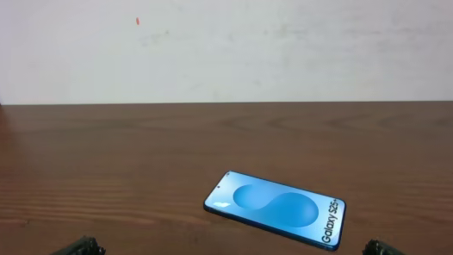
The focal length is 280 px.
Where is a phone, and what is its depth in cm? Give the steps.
Location: (297, 214)
Edge pixels: (213, 189), (342, 226)
Size in the image = √((342 − 213)² + (226 − 189)²) = 134 px
Actual size ≈ 15.6 cm
Distance from the camera = focal length × actual size ÷ size in the image = 280 × 15.6 ÷ 134 = 32.6 cm
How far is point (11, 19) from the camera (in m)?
0.522
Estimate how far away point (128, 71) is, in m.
0.570
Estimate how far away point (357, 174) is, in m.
0.384
